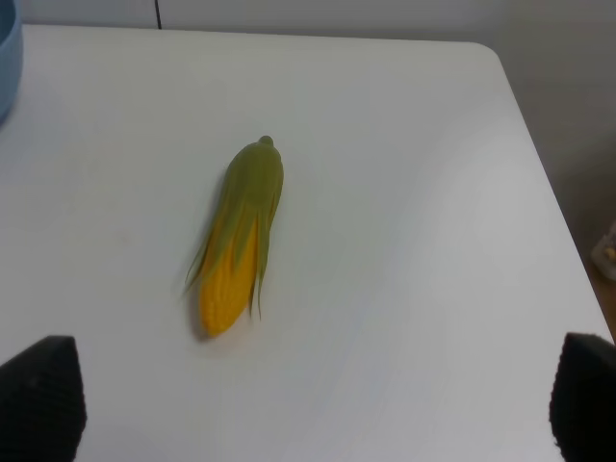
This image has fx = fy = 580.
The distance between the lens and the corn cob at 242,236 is 16.8 in.
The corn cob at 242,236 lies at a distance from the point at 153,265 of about 3.1 in.
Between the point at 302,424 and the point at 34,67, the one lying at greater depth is the point at 34,67.
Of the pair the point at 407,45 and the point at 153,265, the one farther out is the point at 407,45.
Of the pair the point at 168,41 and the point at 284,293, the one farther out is the point at 168,41.
